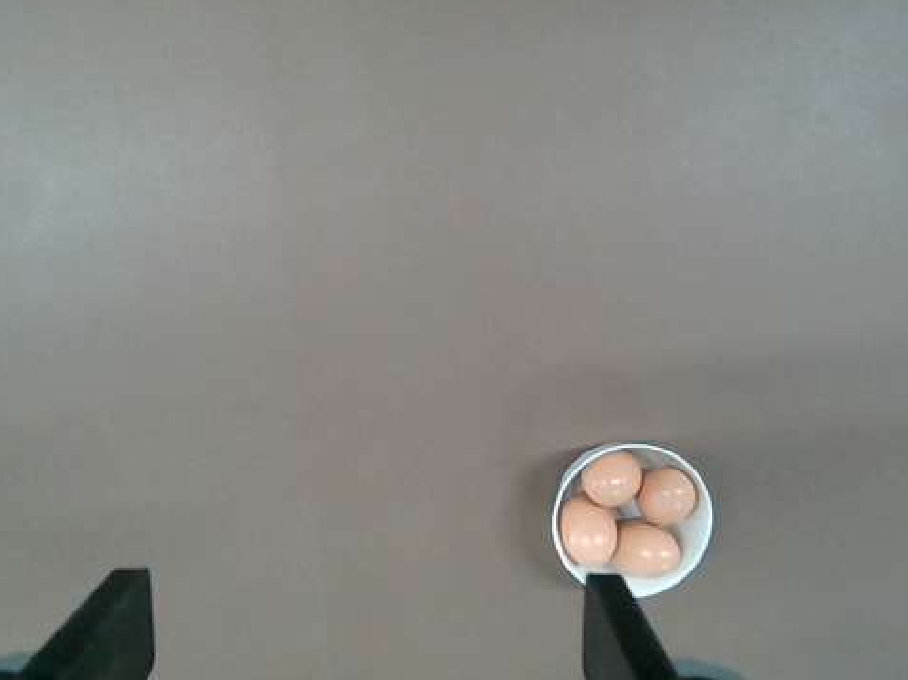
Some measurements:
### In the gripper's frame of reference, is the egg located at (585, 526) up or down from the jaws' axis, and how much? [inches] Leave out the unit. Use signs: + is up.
-5.2

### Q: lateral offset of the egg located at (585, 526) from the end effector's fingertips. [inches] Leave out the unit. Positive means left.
-5.2

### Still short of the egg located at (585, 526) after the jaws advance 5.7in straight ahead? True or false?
True.

